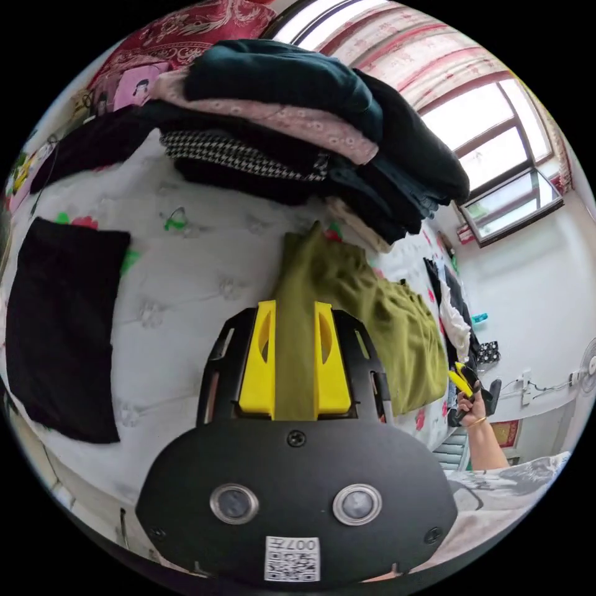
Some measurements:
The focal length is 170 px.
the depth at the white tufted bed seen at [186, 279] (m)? 0.263 metres
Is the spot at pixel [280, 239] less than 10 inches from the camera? no
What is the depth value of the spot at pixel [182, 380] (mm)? 215 millimetres
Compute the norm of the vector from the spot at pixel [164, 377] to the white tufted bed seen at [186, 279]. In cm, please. 16.4 centimetres
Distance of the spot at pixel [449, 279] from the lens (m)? 1.094 metres
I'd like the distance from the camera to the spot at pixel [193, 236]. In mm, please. 289 millimetres
